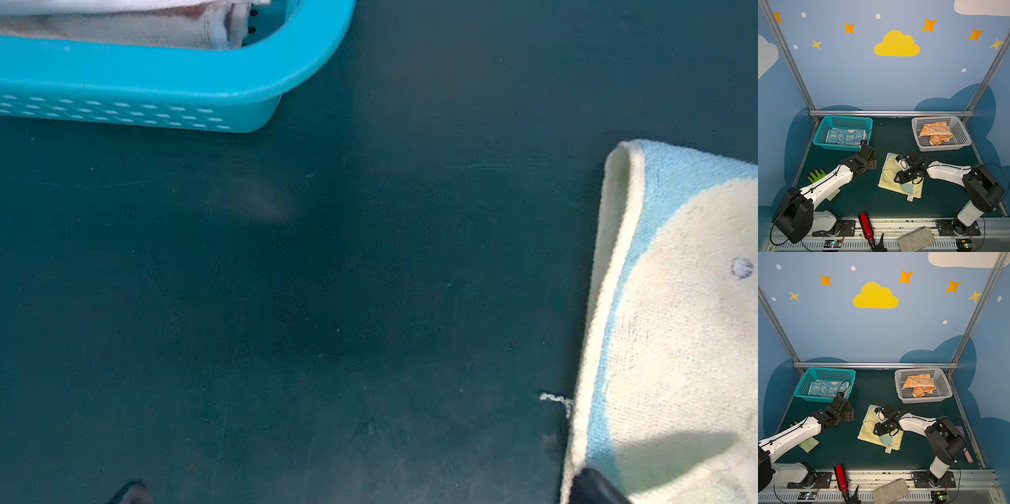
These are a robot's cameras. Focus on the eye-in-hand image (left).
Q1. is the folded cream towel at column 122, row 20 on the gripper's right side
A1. No

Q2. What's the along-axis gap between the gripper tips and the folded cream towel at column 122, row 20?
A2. 0.16 m

